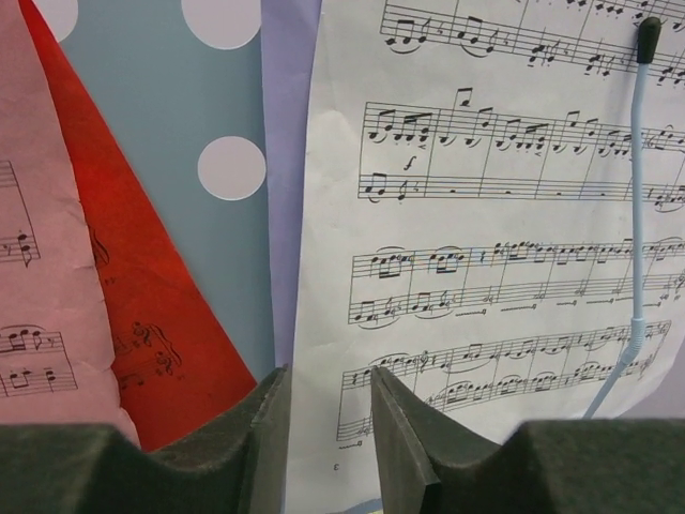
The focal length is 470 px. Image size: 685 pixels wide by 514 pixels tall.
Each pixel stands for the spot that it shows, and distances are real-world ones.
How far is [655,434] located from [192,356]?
156 millimetres

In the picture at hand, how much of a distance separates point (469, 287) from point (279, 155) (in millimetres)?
86

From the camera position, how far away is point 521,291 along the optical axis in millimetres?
183

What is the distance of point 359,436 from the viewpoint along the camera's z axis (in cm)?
19.0

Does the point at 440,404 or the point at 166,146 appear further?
the point at 440,404

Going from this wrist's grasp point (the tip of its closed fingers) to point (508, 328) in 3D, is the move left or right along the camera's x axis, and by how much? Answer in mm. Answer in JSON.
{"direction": "right", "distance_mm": 71}

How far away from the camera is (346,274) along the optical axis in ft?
0.50

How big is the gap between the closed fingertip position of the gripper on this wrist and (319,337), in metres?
0.02

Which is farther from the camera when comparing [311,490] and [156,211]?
[311,490]

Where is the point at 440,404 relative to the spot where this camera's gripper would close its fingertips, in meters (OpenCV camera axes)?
(0.044, 0.024, 0.047)

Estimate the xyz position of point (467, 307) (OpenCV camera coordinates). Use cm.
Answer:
(4.7, 1.9, 17.7)

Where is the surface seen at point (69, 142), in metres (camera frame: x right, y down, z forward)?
(-0.072, -0.030, 0.120)

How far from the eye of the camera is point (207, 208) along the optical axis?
141mm

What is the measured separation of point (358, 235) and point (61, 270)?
0.09 metres

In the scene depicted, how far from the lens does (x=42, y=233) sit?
0.13 meters

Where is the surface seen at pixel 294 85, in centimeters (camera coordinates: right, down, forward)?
(-1.3, -4.6, 12.4)

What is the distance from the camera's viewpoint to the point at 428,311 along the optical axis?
172 millimetres

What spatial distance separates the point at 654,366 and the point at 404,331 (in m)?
0.18

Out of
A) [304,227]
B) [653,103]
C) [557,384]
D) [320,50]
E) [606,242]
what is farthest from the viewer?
[557,384]

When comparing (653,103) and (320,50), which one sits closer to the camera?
(320,50)

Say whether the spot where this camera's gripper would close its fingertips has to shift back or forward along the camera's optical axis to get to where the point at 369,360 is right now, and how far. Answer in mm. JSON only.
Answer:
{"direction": "forward", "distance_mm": 27}

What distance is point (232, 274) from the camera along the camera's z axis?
155 millimetres

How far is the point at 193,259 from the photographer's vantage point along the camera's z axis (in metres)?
0.15

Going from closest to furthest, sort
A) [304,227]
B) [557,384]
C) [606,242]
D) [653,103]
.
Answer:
1. [304,227]
2. [653,103]
3. [606,242]
4. [557,384]

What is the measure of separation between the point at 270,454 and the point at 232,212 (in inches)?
3.06

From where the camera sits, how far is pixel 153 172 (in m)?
0.13

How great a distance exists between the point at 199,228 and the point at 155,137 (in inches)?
1.18
